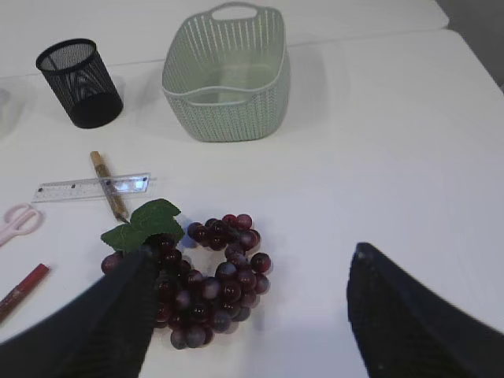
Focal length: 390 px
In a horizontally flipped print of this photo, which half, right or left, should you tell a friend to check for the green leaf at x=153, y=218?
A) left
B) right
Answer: B
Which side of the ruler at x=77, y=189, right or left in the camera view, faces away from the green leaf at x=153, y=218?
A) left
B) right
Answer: A
